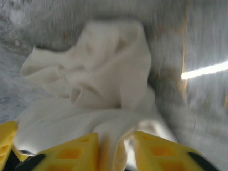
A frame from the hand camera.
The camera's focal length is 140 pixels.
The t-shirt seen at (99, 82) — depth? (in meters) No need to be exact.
0.14 meters.
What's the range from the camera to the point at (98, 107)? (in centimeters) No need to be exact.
16 centimeters.
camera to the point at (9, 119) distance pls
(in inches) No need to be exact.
26 inches.
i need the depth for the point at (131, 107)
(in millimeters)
138 millimeters.
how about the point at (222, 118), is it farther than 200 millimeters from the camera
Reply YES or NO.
NO.
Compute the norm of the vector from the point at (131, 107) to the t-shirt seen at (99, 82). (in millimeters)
41 millimeters.
